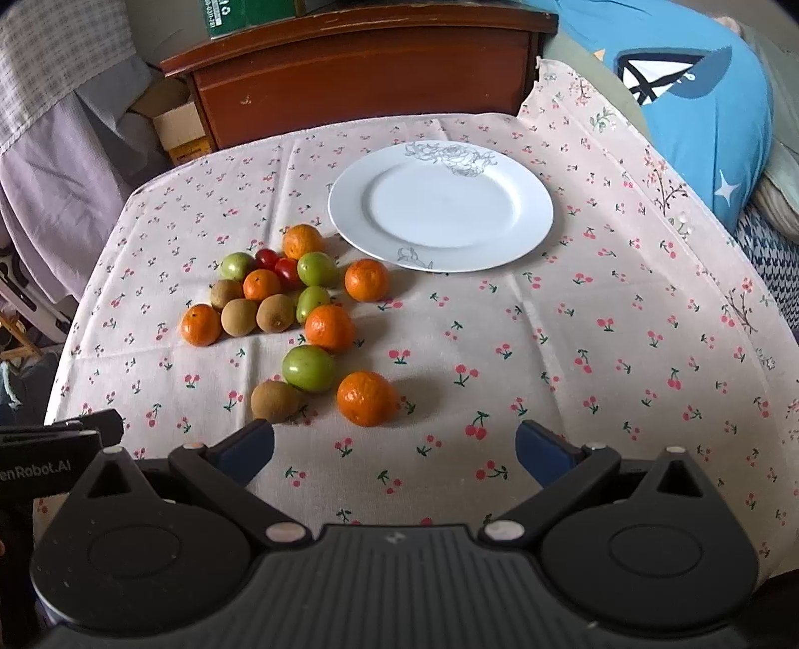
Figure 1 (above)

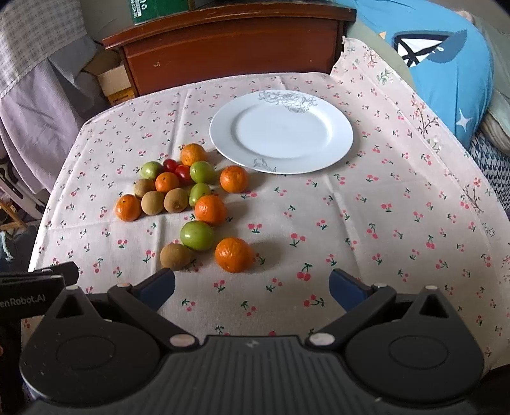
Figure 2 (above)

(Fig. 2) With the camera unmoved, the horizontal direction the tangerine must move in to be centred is right.
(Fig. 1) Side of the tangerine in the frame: left.
